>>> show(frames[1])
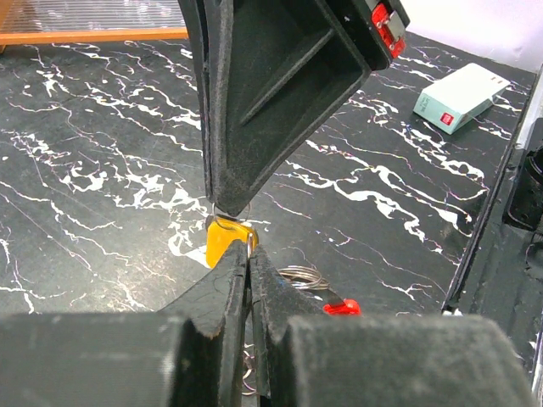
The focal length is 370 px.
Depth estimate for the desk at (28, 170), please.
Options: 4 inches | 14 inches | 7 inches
14 inches

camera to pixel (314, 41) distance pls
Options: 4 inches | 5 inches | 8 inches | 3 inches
5 inches

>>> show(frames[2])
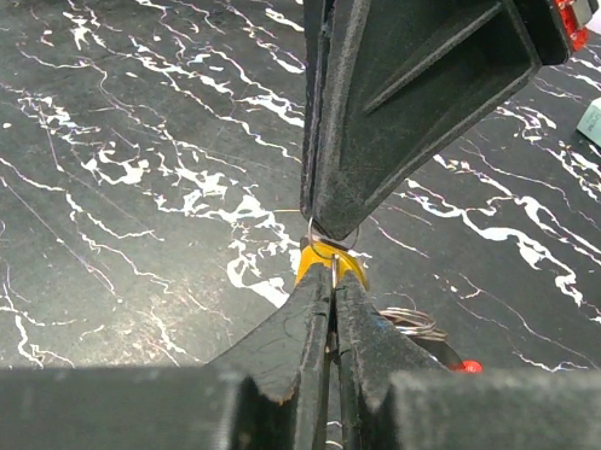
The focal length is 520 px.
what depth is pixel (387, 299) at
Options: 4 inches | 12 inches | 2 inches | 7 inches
12 inches

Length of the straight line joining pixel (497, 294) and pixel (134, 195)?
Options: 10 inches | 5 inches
10 inches

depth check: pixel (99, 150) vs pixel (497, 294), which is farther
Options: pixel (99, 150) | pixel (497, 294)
pixel (99, 150)

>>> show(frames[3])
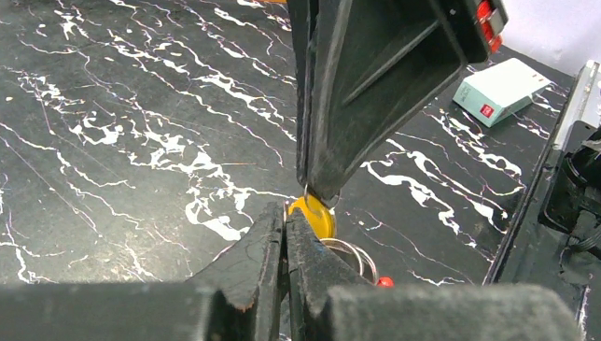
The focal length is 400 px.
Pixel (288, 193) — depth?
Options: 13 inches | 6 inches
13 inches

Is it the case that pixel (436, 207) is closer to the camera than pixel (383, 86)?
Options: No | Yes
No

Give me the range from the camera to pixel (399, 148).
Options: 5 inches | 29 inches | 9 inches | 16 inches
16 inches

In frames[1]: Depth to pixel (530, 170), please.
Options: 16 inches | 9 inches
16 inches

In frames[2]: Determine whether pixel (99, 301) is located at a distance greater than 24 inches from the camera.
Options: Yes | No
No

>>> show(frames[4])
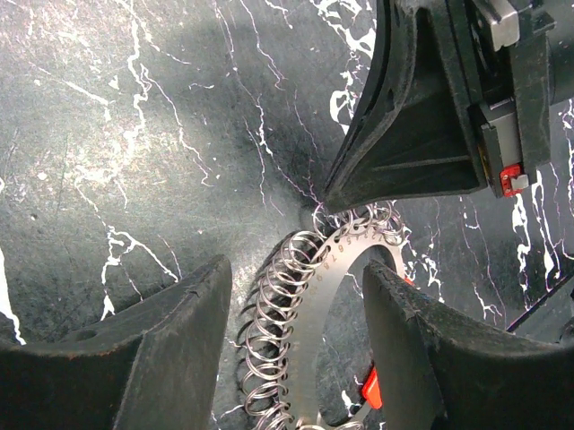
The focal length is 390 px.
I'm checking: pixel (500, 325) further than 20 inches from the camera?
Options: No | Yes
No

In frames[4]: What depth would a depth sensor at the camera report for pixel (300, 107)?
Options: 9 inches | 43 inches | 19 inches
9 inches

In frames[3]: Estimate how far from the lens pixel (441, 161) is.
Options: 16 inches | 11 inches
16 inches

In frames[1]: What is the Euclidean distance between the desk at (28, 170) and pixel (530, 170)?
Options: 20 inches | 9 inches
20 inches

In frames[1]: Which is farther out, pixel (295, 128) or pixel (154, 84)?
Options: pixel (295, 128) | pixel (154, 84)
pixel (154, 84)

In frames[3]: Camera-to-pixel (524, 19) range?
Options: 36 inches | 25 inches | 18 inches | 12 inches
25 inches

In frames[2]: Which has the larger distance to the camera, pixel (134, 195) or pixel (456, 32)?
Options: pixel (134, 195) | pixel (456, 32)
pixel (134, 195)

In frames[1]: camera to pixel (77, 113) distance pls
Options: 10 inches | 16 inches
16 inches

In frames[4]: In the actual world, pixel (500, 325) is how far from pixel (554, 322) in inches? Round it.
4 inches

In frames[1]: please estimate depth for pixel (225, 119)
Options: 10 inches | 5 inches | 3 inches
5 inches

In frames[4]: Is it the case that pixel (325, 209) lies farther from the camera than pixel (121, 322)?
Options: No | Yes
Yes

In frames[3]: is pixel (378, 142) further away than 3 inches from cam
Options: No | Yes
Yes

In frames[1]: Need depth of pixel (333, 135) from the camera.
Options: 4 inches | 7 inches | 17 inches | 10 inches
17 inches

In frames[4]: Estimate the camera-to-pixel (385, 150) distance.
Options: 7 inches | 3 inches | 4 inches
7 inches

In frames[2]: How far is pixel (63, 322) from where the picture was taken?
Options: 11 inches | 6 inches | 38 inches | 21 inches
11 inches

